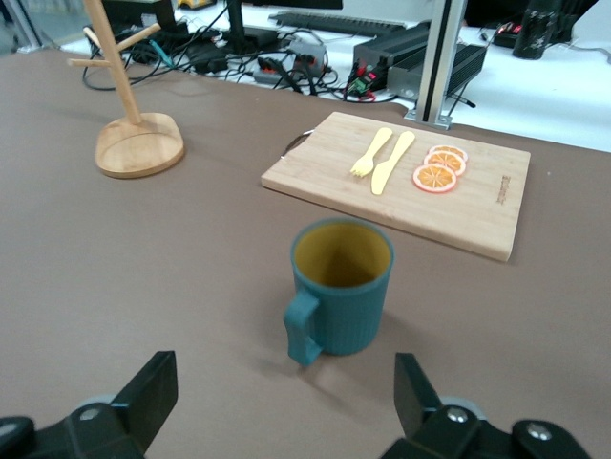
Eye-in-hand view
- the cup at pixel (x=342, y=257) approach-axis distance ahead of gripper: 17 centimetres
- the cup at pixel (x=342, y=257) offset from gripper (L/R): right by 4 centimetres
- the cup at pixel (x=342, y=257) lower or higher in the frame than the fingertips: higher
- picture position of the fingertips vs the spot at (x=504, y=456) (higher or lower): higher
